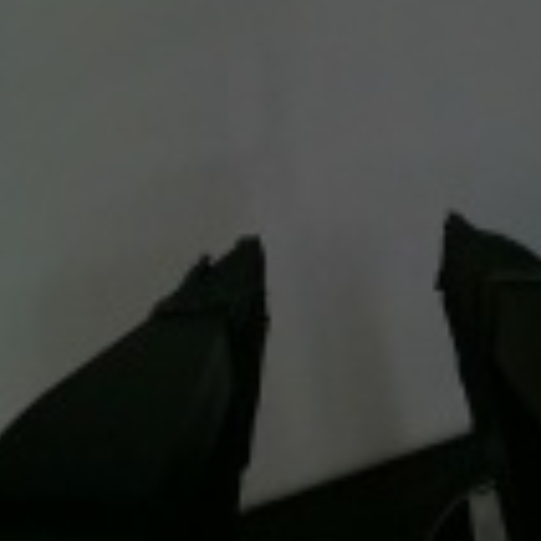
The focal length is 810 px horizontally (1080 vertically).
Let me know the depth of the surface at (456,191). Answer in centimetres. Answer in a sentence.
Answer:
Measured from the camera, the surface at (456,191) is 22.7 cm away.
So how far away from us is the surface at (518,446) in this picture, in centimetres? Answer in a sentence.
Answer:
Along the camera's viewing axis, the surface at (518,446) is 11.7 cm out.
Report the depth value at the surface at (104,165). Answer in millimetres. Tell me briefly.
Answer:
The depth of the surface at (104,165) is 256 mm.
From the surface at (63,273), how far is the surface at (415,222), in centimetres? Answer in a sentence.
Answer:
The surface at (415,222) lies at a distance from the surface at (63,273) of about 11.1 cm.
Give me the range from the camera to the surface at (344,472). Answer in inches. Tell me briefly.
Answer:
The surface at (344,472) sits 9.1 in from the camera.
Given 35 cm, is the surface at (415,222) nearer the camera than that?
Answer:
yes
